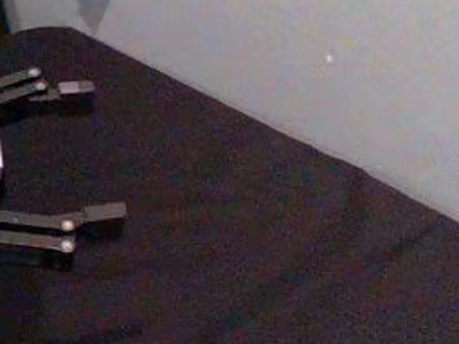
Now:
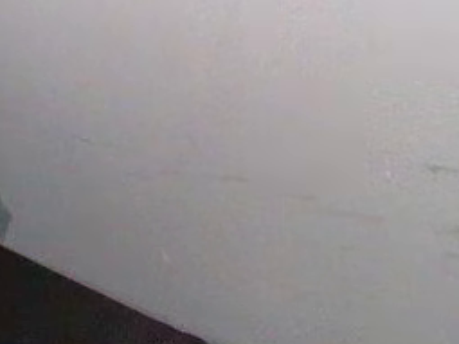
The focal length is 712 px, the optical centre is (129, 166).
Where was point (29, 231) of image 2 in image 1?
[130, 20]
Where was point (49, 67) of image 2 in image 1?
out of view
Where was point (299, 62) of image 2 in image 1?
out of view
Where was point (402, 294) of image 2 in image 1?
out of view
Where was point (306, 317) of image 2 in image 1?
out of view
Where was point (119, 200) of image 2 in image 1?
out of view
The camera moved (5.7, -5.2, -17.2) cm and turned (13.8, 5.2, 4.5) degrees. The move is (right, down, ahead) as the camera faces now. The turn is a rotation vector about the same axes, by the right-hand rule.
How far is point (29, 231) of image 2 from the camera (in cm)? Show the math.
In image 1: (130, 20)
Lens distortion: small
Without the rotation = (130, 20) rotated by (-13.8, -5.2, -4.5) degrees = (61, 196)
Parallax in y = 196 − 231 = -35 px
Pixels from centre = 196 − 166 = 30 px
Depth = (focal length × move down − pixels from centre × move ahead) ÷ parallax = (712 × (-5.2) − 30 × (-17.2)) ÷ (-35) = (-3702.4 − (-516)) ÷ (-35) = -3186.4 ÷ (-35) = 91.0 cm
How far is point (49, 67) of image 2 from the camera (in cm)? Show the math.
In image 1: out of view, so can't triangulate
Estimated depth ≈ 75.6 cm
